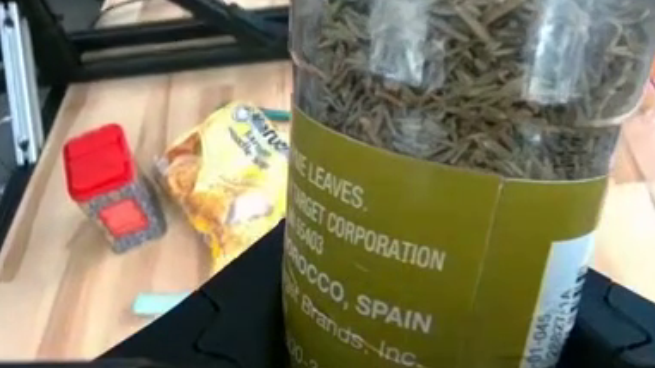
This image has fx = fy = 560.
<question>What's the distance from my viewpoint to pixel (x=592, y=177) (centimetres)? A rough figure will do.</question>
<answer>6 centimetres</answer>
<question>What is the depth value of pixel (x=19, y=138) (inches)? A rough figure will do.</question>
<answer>21 inches</answer>
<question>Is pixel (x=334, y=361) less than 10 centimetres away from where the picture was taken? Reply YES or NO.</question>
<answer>YES</answer>
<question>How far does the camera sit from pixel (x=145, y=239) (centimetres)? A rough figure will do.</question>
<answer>46 centimetres</answer>
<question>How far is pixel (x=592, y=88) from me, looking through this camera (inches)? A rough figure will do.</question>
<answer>2 inches</answer>
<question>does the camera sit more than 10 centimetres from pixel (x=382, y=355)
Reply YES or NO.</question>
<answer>NO</answer>
